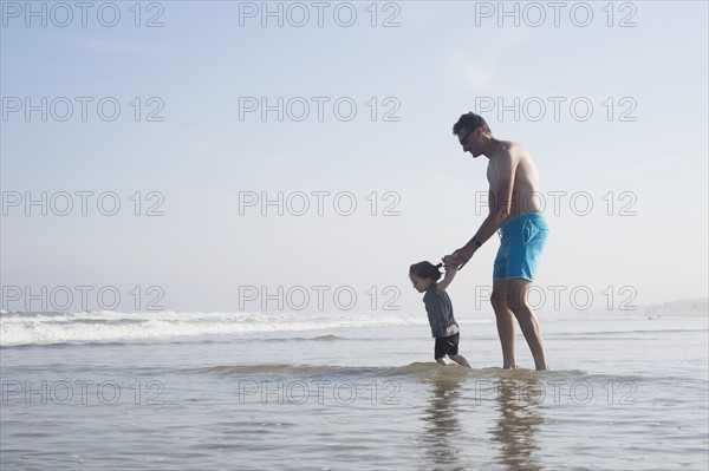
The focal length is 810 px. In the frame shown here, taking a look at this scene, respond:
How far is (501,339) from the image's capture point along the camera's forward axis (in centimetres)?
693

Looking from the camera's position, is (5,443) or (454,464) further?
(5,443)

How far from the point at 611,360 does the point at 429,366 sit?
11.1ft

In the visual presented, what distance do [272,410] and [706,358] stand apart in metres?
6.70

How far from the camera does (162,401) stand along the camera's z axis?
5.57 m

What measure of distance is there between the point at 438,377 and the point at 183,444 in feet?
11.3

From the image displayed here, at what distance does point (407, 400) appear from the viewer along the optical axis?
531 cm

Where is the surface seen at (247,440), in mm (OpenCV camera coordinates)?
(-501, 963, 3811)

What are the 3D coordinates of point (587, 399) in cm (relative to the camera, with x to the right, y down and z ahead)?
(149, 105, 520)

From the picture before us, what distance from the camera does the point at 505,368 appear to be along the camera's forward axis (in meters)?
6.76

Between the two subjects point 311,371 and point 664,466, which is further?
point 311,371

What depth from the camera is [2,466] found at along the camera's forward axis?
10.9 feet

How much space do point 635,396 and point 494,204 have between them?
5.98 feet

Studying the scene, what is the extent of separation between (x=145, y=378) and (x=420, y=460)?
500 centimetres

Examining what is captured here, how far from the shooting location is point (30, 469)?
328 cm

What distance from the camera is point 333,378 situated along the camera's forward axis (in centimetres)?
723

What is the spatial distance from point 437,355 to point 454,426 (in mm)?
3609

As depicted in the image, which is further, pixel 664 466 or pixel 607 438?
pixel 607 438

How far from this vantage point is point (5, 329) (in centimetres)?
1959

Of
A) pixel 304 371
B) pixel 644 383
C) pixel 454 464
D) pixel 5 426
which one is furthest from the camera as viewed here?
pixel 304 371

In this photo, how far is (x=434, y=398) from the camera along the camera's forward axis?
5.39 m

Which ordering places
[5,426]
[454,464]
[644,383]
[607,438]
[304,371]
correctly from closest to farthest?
[454,464], [607,438], [5,426], [644,383], [304,371]

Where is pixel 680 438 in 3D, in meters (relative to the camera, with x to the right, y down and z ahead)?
(1.52, 0.95, 3.79)
